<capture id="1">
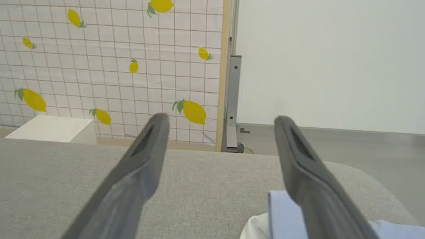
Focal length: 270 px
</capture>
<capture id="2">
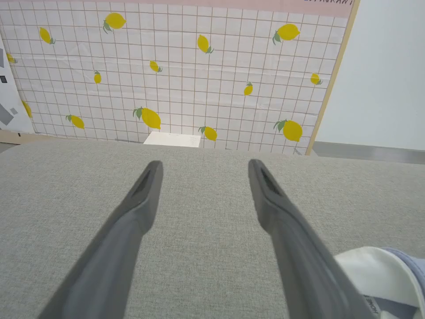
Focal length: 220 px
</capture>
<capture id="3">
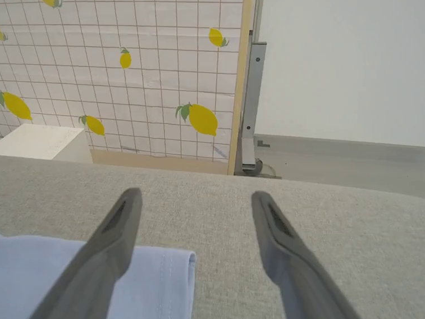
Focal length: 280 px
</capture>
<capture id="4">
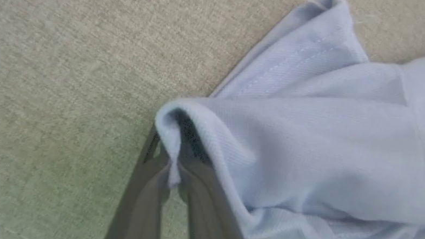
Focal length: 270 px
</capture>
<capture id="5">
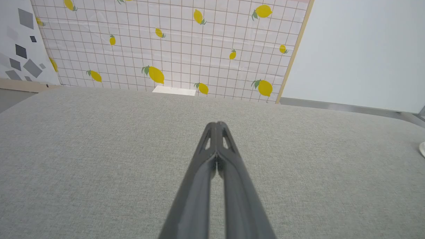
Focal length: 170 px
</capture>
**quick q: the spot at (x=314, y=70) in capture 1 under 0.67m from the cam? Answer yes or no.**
no

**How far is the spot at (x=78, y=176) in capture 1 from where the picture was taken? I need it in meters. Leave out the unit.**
0.37

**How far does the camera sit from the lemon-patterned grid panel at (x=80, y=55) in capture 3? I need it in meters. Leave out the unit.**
0.72

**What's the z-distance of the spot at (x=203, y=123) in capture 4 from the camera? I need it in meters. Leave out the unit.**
0.09

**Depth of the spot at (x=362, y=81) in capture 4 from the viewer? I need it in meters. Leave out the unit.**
0.14

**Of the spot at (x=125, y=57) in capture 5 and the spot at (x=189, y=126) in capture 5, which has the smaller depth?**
spot at (x=189, y=126) in capture 5

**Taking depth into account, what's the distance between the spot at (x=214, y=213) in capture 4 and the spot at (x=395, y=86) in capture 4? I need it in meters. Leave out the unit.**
0.12

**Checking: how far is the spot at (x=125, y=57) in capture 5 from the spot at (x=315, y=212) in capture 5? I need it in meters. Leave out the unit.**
0.97

